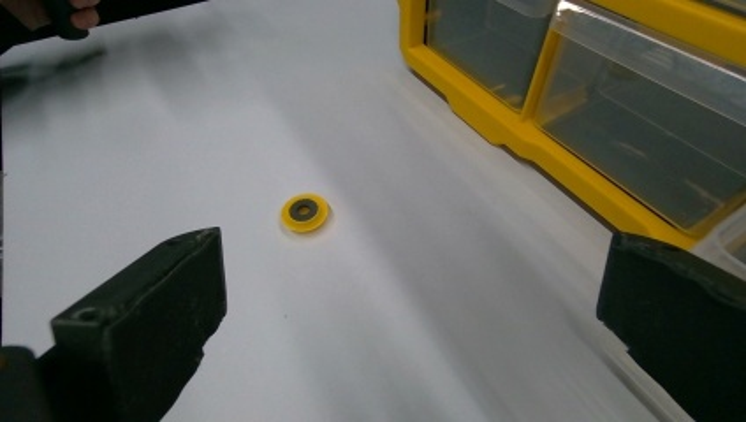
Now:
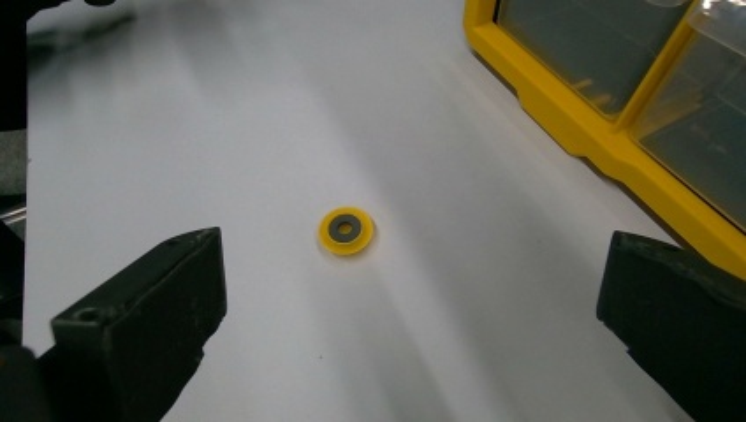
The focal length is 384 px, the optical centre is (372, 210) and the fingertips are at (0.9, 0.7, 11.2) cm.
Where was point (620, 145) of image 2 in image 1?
[527, 131]
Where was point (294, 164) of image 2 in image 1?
[258, 163]
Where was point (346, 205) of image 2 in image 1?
[305, 191]
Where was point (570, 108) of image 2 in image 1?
[488, 106]
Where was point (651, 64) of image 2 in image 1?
[536, 63]
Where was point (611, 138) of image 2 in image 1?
[520, 125]
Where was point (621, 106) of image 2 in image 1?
[523, 99]
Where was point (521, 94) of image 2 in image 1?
[450, 99]
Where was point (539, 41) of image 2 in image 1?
[461, 56]
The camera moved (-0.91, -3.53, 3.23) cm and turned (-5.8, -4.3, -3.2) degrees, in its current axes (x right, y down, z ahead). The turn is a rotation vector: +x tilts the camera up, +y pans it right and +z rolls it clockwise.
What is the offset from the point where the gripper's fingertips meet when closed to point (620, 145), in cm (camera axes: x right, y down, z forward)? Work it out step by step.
Same point in image 1: (527, 131)
Lens distortion: small
With the camera's turn undone = (527, 131) rotated by (5.8, 4.3, 3.2) degrees = (572, 96)
Disparity in y = 96 - 145 = -49 px
Pixels from centre = 96 - 210 = -114 px
Depth = (focal length · move down - pixels from centre · move ahead) / disparity = (384 · (-3.53) - (-114) · 3.23) / (-49) = (-1355.52 - (-368.22)) / (-49) = -987.3 / (-49) = 20.1 cm
Right of the camera ≈ 13.1 cm
Down from the camera ≈ -3.5 cm
Offset = (right, down, depth) - fingertips = (13.1, -3.5, 20.1) - (0.9, 0.7, 11.2) = (12.2, -4.2, 8.9) cm
Would closing now pinch that exact spot? no
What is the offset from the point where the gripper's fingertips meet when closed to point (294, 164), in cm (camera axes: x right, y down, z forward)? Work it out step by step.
Same point in image 1: (258, 163)
Lens distortion: small
With the camera's turn undone = (258, 163) rotated by (5.8, 4.3, 3.2) degrees = (291, 119)
Disparity in y = 119 - 164 = -45 px
Pixels from centre = 119 - 210 = -91 px
Depth = (focal length · move down - pixels from centre · move ahead) / disparity = (384 · (-3.53) - (-91) · 3.23) / (-45) = (-1355.52 - (-293.93)) / (-45) = -1061.59 / (-45) = 23.6 cm
Right of the camera = (x - centre x) · depth / focal length = (294 - 372) · 23.6 / 384 = -4.8 cm
Down from the camera = (y - centre y) · depth / focal length = (164 - 210) · 23.6 / 384 = -2.8 cm
Offset = (right, down, depth) - fingertips = (-4.8, -2.8, 23.6) - (0.9, 0.7, 11.2) = (-5.7, -3.5, 12.4) cm
Would closing now pinch that exact spot? no
